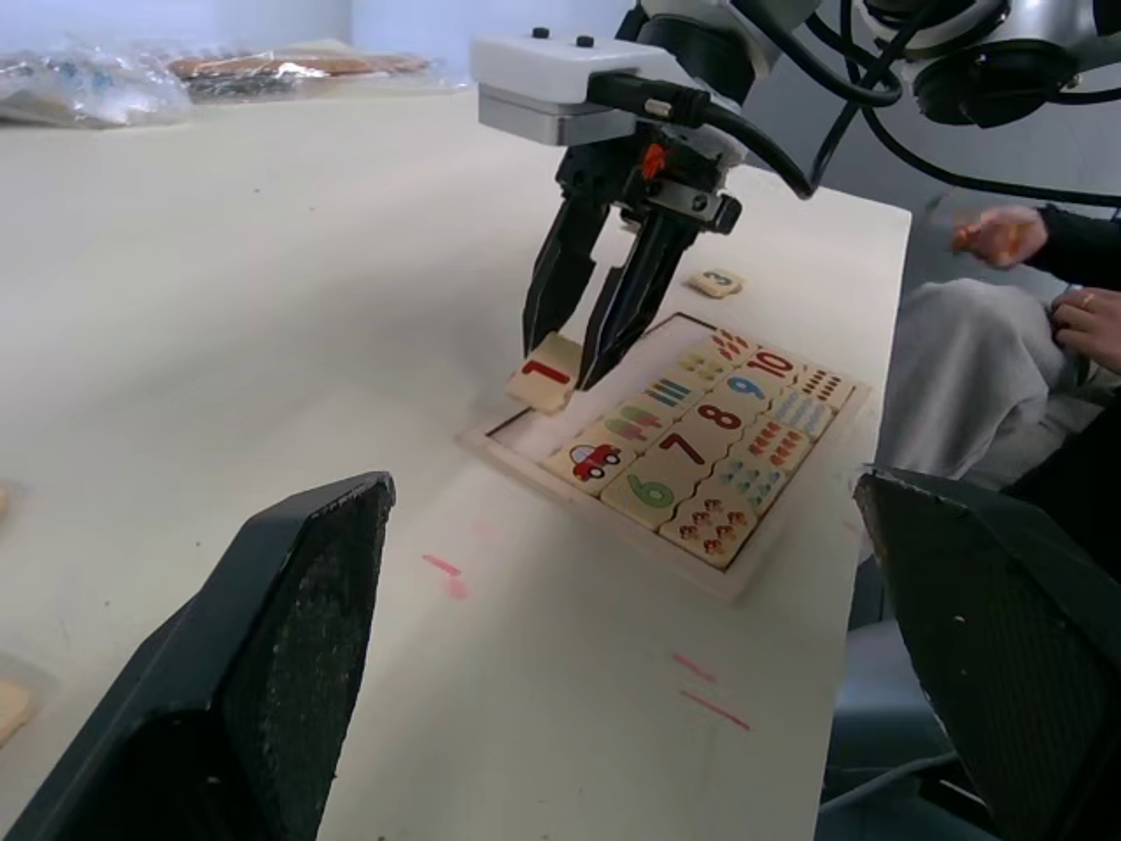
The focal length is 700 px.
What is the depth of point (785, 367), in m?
0.39
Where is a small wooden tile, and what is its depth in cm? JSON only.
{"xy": [543, 384], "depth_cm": 29.7}
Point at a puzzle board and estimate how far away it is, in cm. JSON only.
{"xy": [690, 454], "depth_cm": 30.9}
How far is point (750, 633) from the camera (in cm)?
23.8
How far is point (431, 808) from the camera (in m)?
0.17
